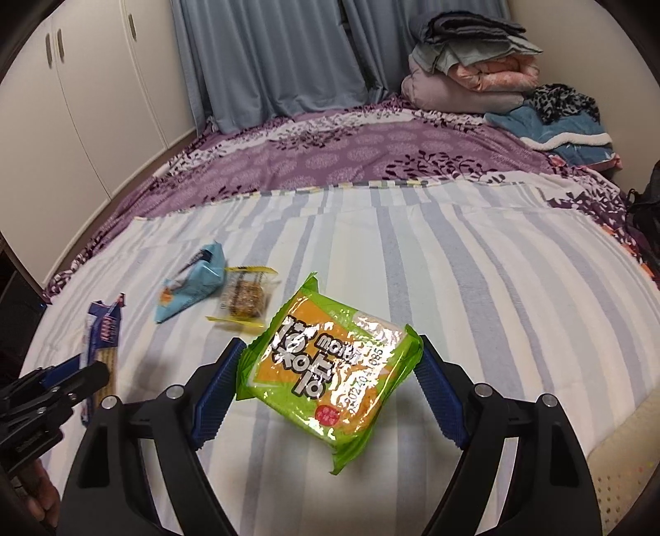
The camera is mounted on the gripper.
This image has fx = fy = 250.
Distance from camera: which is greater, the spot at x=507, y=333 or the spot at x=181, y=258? The spot at x=181, y=258.
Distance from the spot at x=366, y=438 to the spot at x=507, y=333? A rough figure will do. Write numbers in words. Fifteen centimetres.
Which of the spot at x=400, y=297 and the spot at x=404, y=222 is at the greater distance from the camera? The spot at x=404, y=222.
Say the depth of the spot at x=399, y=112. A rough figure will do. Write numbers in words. Ninety-one centimetres.
